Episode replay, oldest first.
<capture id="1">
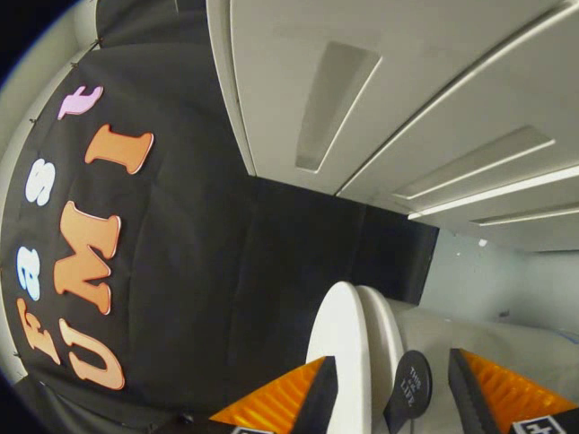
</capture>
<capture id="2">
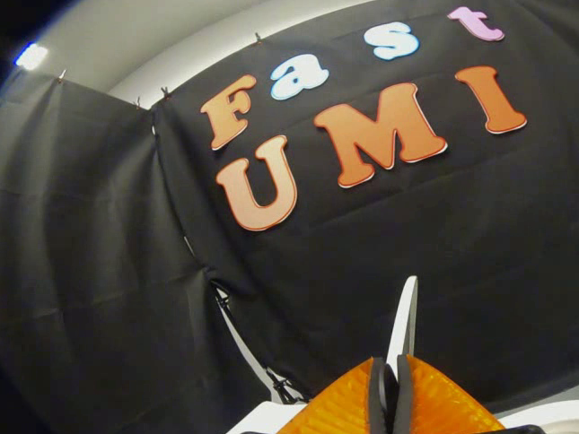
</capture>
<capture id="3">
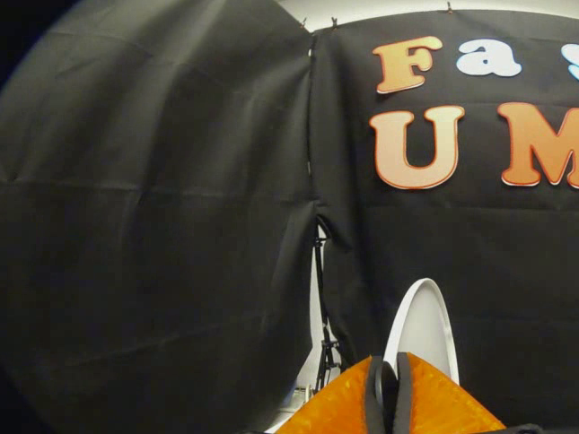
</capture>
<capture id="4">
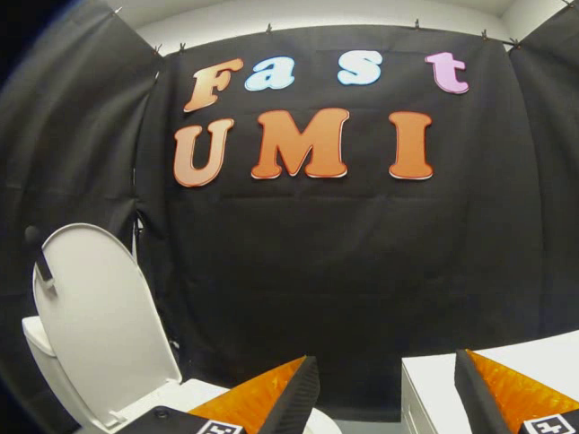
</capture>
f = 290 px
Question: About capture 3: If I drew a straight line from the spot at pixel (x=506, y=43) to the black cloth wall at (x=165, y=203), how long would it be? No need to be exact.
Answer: Roughly 1327 millimeters.

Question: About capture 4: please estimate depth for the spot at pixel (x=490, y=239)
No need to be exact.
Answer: Roughly 895 millimeters.

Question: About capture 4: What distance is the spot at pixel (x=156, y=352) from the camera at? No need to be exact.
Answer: Roughly 634 millimeters.

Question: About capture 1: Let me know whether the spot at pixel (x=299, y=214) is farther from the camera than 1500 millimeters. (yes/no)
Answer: No.

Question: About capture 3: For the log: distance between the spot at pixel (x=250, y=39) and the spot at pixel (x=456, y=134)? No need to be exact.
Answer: Roughly 889 millimeters.

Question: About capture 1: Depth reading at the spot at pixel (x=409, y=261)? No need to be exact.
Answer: Roughly 1002 millimeters.

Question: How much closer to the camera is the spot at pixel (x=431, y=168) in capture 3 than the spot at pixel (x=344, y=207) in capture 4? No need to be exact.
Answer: 153 millimeters.

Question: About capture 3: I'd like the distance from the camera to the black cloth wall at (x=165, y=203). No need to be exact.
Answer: Roughly 682 millimeters.

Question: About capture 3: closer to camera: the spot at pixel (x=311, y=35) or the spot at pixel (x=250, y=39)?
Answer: The spot at pixel (x=250, y=39).

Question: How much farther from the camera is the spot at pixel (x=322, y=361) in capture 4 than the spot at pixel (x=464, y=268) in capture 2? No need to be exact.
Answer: 256 millimeters.

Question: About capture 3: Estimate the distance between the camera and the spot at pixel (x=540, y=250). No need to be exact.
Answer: Roughly 643 millimeters.

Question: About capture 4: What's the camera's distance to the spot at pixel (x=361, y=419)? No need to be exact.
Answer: Roughly 962 millimeters.

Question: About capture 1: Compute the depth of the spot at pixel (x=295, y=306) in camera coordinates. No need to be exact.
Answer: Roughly 955 millimeters.

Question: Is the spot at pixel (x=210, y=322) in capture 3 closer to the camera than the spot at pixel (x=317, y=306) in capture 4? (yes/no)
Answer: Yes.

